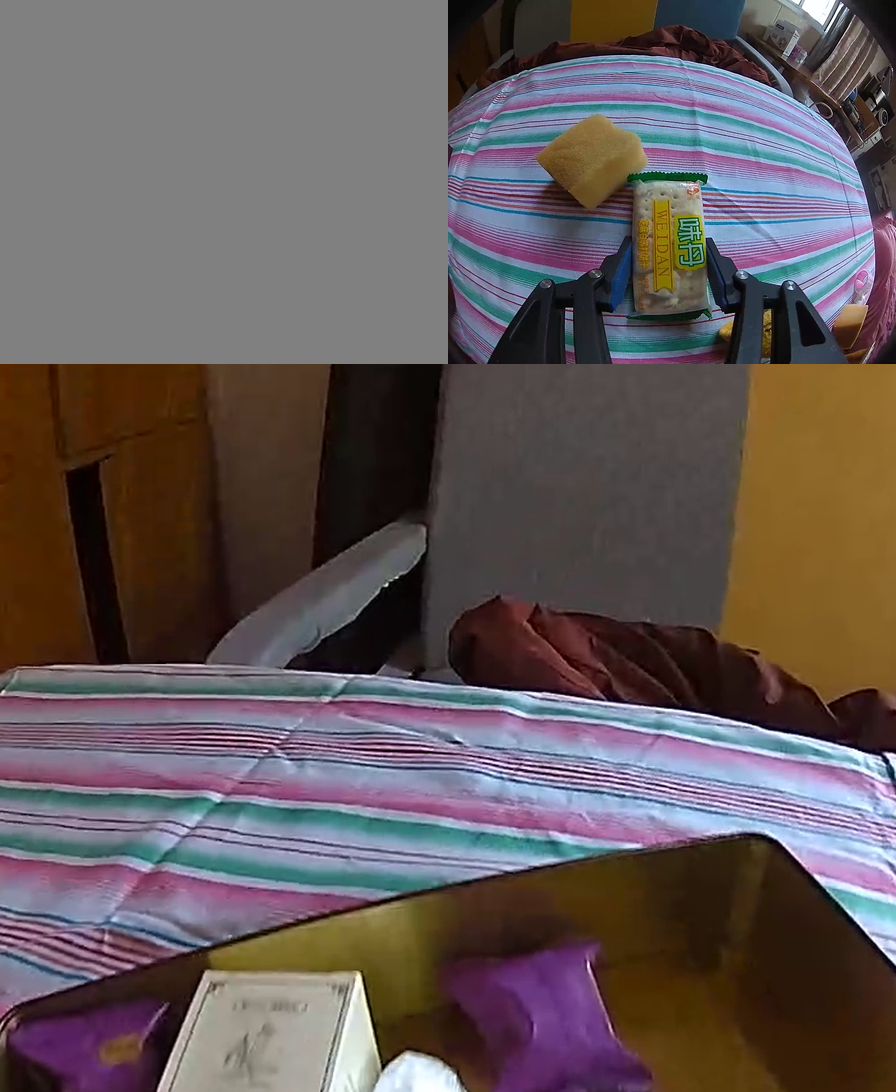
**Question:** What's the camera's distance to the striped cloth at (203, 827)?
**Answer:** roughly 38.9 centimeters

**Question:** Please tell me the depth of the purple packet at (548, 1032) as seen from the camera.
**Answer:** roughly 21.7 centimeters

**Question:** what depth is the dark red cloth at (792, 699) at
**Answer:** roughly 49.4 centimeters

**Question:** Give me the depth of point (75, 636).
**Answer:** roughly 105.7 centimeters

